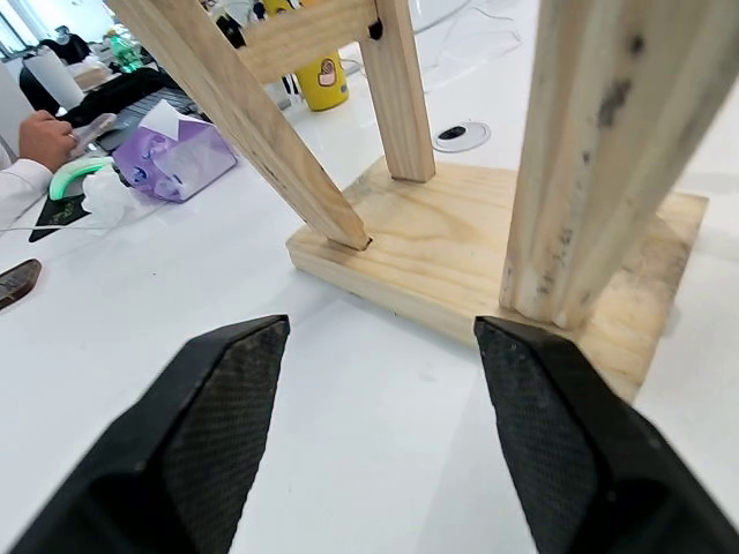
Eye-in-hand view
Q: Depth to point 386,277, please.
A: approx. 8.5 inches
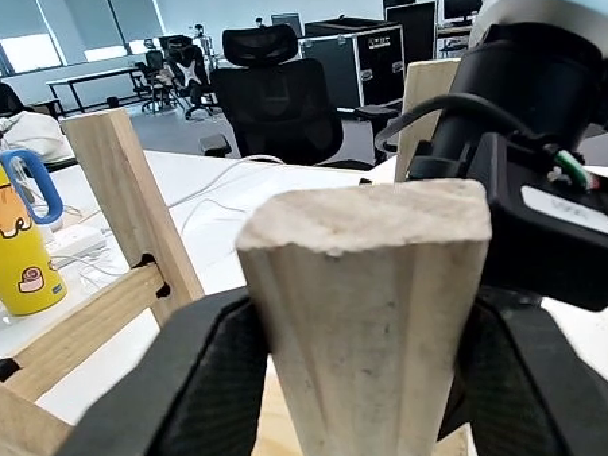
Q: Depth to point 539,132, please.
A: approx. 5.9 inches
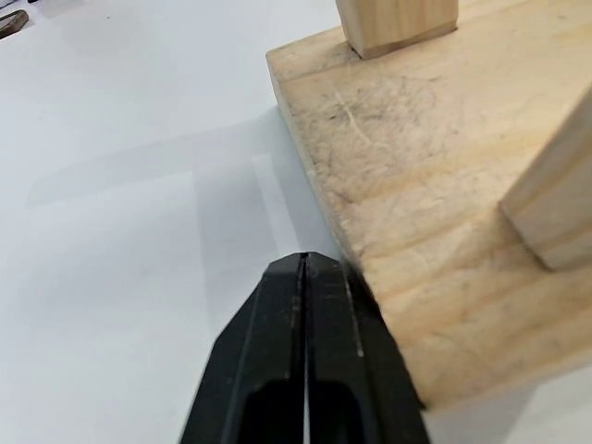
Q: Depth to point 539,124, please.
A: approx. 3.3 inches
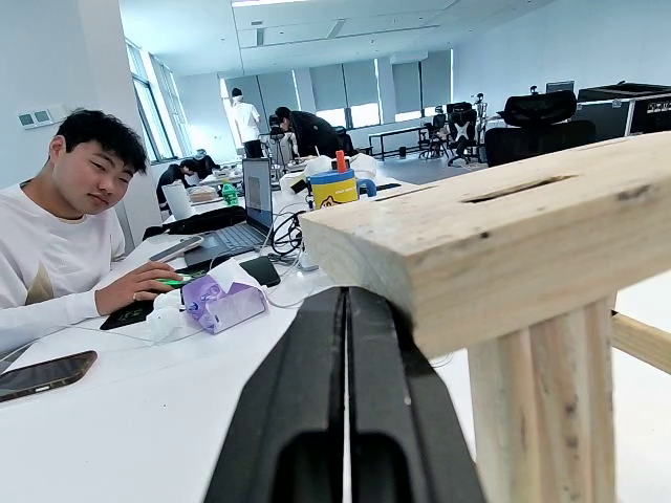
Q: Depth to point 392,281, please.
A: approx. 3.2 inches
